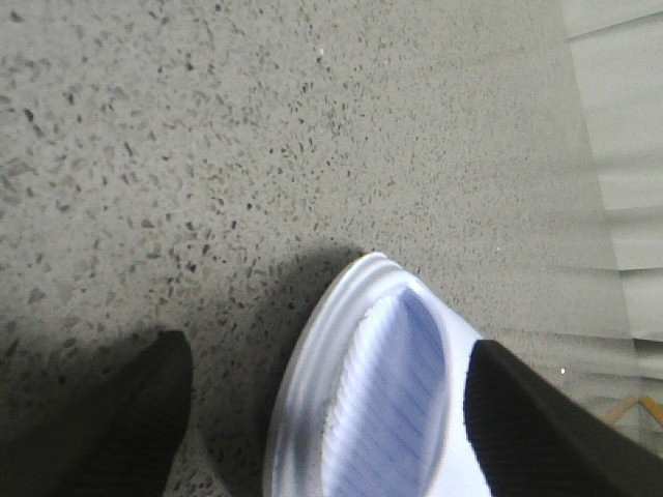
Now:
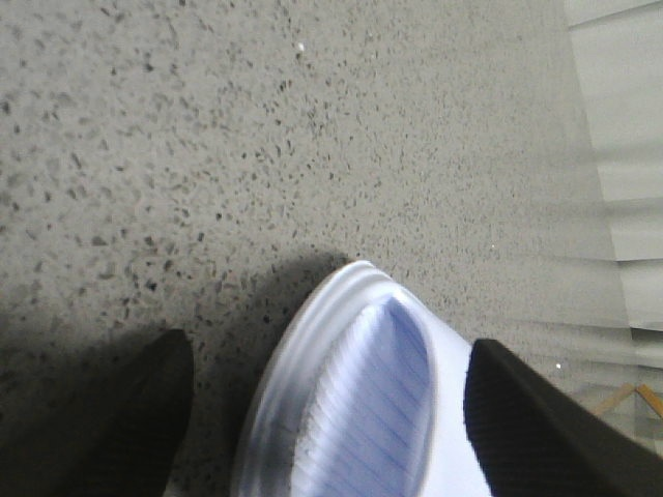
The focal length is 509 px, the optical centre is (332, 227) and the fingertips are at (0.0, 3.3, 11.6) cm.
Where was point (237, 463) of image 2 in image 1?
[270, 439]
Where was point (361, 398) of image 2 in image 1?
[378, 384]
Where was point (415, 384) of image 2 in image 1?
[428, 375]
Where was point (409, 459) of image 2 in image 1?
[423, 448]
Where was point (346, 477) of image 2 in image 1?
[366, 459]
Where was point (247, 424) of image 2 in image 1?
[278, 401]
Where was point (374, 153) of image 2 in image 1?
[387, 154]
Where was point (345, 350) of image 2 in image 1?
[364, 337]
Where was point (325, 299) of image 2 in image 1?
[346, 287]
